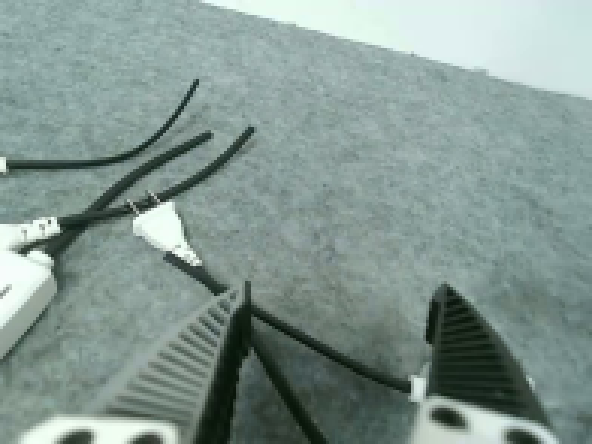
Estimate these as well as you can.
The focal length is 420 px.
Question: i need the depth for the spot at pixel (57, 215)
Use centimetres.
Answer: Roughly 18.6 cm from the viewpoint.

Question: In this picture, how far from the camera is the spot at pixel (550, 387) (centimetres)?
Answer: 19.4 cm, roughly.

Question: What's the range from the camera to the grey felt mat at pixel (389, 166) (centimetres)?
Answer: Looks like 25.4 cm.

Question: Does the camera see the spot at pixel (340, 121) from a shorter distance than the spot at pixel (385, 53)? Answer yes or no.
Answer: Yes.

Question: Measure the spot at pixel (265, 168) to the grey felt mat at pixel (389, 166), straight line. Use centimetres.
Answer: My estimate is 7.7 cm.

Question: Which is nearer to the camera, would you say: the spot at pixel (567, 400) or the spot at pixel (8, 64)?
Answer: The spot at pixel (567, 400), it seems.

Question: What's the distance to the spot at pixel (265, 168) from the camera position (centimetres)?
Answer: Its depth is about 23.1 cm.

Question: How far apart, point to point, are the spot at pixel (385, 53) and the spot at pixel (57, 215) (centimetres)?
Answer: Close to 26.6 cm.

